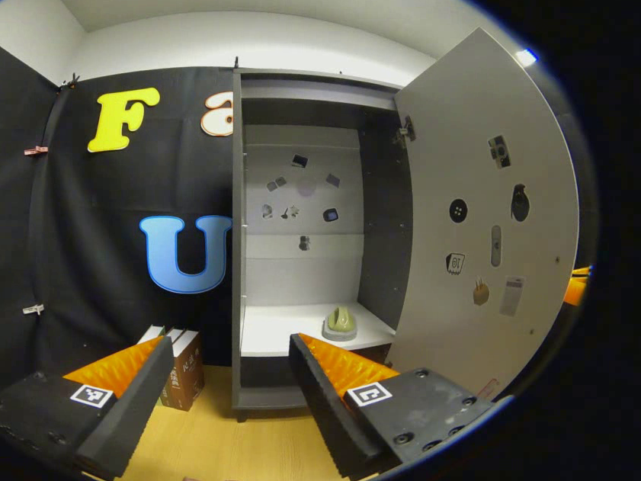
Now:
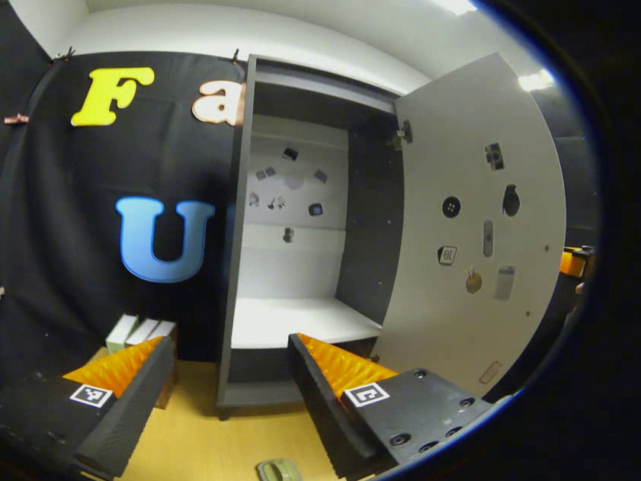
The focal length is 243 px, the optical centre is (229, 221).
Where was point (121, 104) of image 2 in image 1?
[132, 127]
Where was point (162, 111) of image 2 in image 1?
[172, 130]
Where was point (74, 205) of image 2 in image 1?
[100, 226]
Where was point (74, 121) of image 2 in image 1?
[90, 148]
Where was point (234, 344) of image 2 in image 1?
[246, 350]
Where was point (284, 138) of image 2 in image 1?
[292, 145]
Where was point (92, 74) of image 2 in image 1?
[100, 99]
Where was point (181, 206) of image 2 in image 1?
[200, 222]
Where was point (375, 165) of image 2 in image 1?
[384, 166]
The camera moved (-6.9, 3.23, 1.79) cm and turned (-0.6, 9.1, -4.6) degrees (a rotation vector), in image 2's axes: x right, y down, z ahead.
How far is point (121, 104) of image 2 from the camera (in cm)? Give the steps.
In image 1: (132, 127)
Lens distortion: too large to triangulate
Depth ≈ 74.3 cm
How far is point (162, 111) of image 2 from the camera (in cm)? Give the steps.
In image 1: (172, 130)
Lens distortion: too large to triangulate
Depth ≈ 78.1 cm
